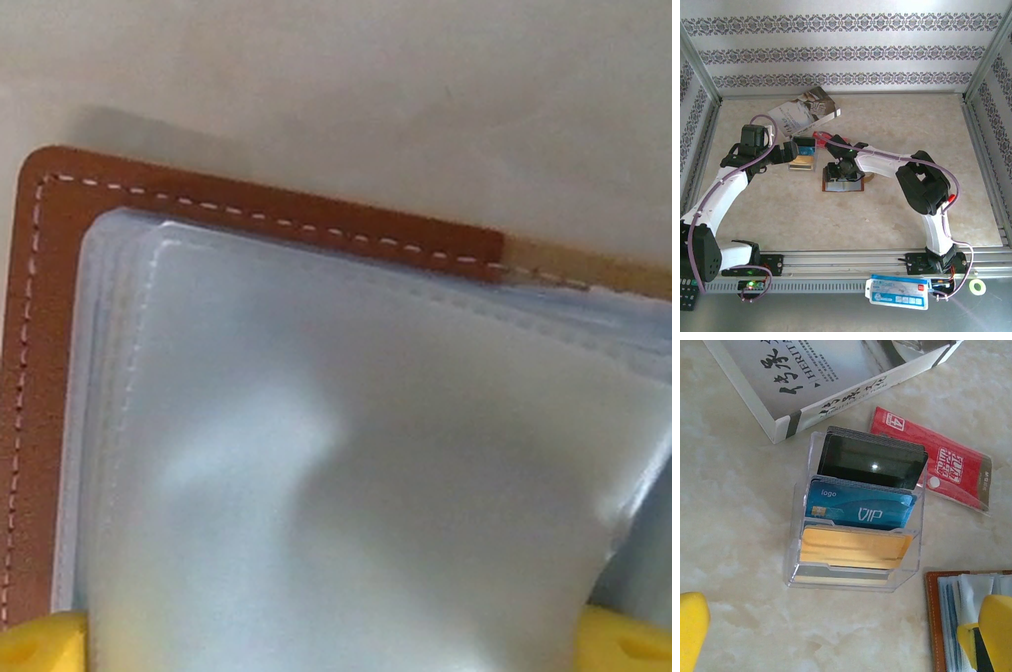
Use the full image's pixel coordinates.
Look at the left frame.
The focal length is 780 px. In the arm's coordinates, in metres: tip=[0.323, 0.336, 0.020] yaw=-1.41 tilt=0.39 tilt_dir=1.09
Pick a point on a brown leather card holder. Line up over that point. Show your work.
Brown leather card holder: pixel (36, 392)
Going straight down, the gripper lands at: (322, 653)
Gap right in the picture ~ -0.043 m
Gap up in the picture ~ 0.027 m
Picture right, in the arm's axes = (cos(yaw), sin(yaw)) = (cos(-1.41), sin(-1.41)) = (0.160, -0.987)
Picture up, in the arm's axes = (-sin(yaw), cos(yaw)) = (0.987, 0.160)
Move = gap right * picture right + gap up * picture up = -0.043 * (0.160, -0.987) + 0.027 * (0.987, 0.160) = (0.020, 0.047) m
Goal = tip + move = (0.323, 0.336) + (0.020, 0.047) = (0.343, 0.383) m
Length of the move = sqrt(0.020**2 + 0.047**2) = 0.051 m
Already lined up (within 0.02 m)? 0.051 >= 0.02, so no
